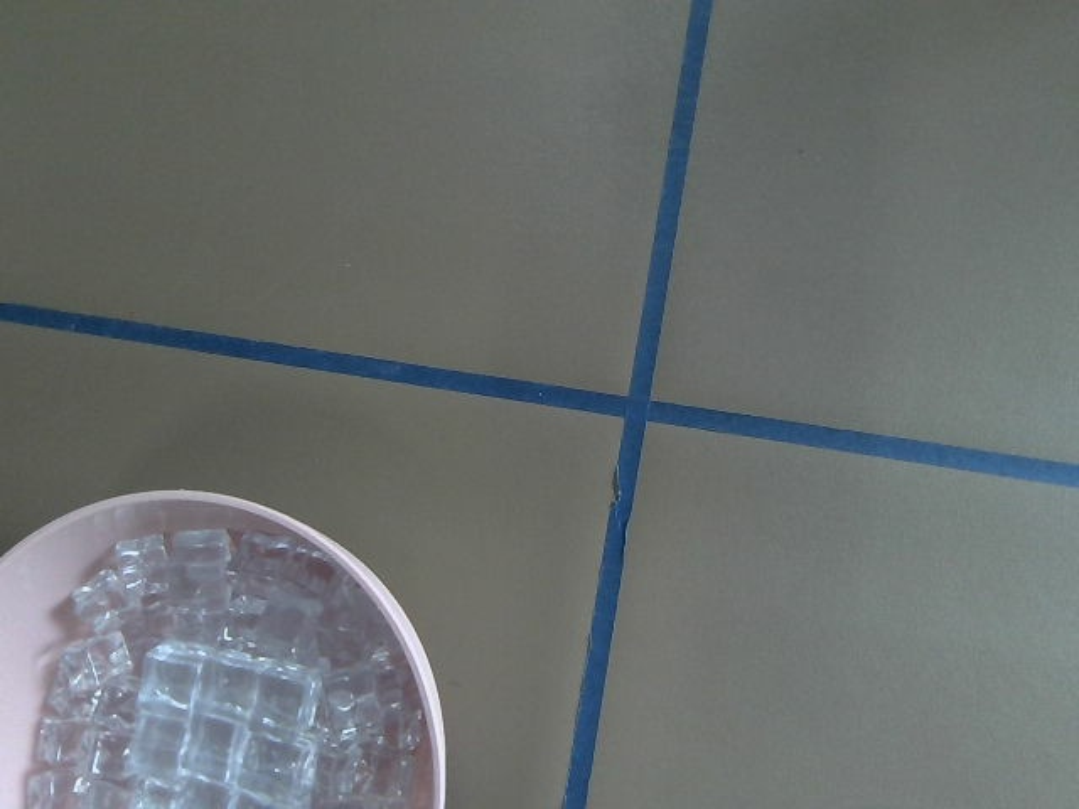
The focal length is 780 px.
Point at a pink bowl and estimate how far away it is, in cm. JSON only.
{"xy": [54, 560], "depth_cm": 30.7}
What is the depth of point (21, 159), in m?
0.414
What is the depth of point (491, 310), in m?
0.380
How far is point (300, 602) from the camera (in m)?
0.323
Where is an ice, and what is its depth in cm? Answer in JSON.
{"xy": [279, 767], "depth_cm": 31.1}
